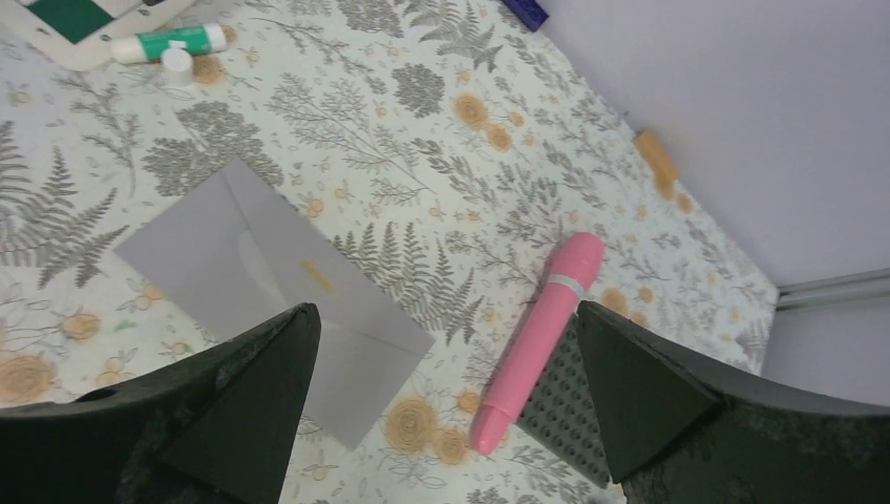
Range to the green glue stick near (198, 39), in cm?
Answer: Roughly 34.8 cm from the viewpoint.
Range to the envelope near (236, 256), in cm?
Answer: Roughly 33.6 cm from the viewpoint.
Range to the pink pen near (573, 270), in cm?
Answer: Roughly 43.5 cm from the viewpoint.
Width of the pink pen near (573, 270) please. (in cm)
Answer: Somewhere near 3.2 cm.
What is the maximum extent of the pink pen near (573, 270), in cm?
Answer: 23.1 cm or so.
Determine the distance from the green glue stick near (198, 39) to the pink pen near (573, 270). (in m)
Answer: They're about 0.372 m apart.
